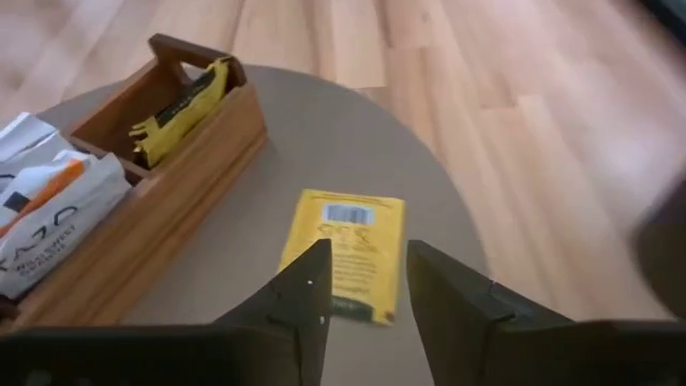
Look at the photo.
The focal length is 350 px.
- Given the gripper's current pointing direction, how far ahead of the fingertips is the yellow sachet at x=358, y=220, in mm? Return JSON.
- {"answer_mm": 92}
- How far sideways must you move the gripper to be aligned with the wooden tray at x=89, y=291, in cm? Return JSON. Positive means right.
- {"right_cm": -12.3}
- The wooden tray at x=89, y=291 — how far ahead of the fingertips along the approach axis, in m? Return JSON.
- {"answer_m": 0.034}
